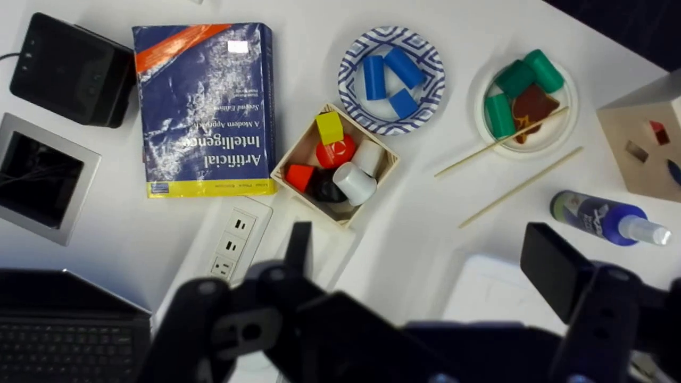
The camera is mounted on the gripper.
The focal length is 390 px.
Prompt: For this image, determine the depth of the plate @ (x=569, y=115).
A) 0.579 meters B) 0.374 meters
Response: A

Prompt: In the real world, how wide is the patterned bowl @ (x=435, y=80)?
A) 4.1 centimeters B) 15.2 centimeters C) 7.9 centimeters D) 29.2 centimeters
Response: B

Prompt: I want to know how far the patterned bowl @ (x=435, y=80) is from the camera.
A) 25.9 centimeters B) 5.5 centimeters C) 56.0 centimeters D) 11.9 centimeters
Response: C

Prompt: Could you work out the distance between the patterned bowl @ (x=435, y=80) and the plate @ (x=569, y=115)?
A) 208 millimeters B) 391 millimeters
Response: A

